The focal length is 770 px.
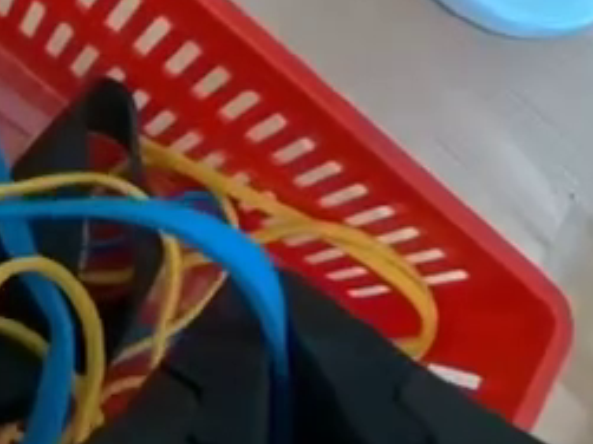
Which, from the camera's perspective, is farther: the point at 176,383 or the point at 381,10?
the point at 381,10

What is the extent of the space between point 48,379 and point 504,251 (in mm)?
87

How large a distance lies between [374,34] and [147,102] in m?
0.079

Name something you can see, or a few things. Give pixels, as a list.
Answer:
- strand (272, 371)

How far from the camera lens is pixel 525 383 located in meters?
0.153

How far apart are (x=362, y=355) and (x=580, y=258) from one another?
174 millimetres

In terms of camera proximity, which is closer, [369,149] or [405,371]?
[405,371]

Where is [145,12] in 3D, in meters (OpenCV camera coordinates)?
(-0.028, -0.038, 0.136)

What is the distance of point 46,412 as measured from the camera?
0.124 m

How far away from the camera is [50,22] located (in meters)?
0.151

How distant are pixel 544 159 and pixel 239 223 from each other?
10.5 cm

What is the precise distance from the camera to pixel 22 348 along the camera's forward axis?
0.418 ft

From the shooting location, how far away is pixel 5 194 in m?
0.129

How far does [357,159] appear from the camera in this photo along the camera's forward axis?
146 mm

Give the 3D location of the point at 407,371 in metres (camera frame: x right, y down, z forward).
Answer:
(0.010, 0.014, 0.077)

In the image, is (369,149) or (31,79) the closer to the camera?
(369,149)

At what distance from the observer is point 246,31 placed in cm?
13.1

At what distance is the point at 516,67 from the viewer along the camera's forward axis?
0.233 metres
